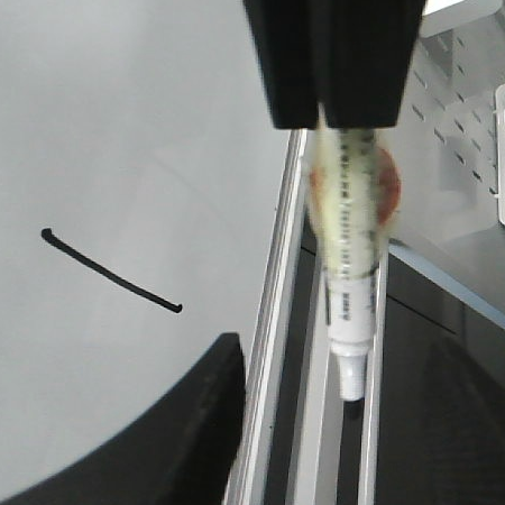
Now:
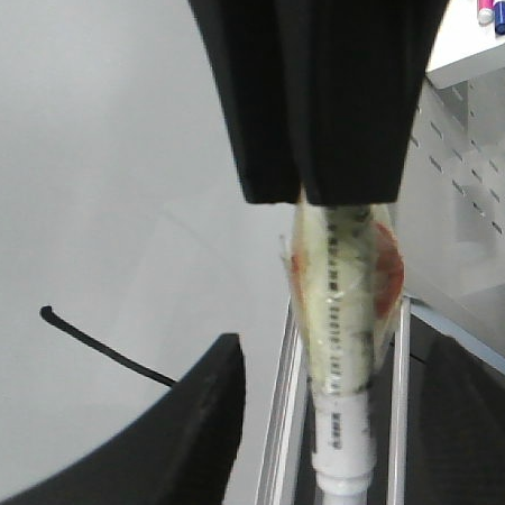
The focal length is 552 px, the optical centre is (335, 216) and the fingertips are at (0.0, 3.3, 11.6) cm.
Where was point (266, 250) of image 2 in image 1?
[252, 195]
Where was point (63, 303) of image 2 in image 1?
[61, 228]
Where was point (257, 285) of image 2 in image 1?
[243, 226]
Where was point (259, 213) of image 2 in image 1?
[246, 160]
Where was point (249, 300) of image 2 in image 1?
[236, 240]
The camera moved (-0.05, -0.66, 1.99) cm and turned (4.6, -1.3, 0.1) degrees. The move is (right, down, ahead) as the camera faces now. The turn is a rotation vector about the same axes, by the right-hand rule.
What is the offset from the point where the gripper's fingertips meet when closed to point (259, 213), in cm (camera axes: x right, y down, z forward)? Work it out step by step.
Match in image 1: (246, 160)
Lens distortion: small
Corrected for the turn = (246, 160) rotated by (-4.6, 1.3, -0.1) degrees = (259, 205)
Parallax in y = 205 - 213 = -8 px, too small to triangulate
Depth ≈ 34.5 cm
Right of the camera = (x - centre x) * depth / focal length = (259 - 335) * 34.5 / 552 = -4.8 cm
Down from the camera = (y - centre y) * depth / focal length = (213 - 216) * 34.5 / 552 = -0.2 cm
From the fingertips = (right, down, depth) - fingertips = (-4.8, -0.2, 34.5) - (0.0, 3.3, 11.6) = (-4.8, -3.5, 22.9) cm
Between the fingers? no
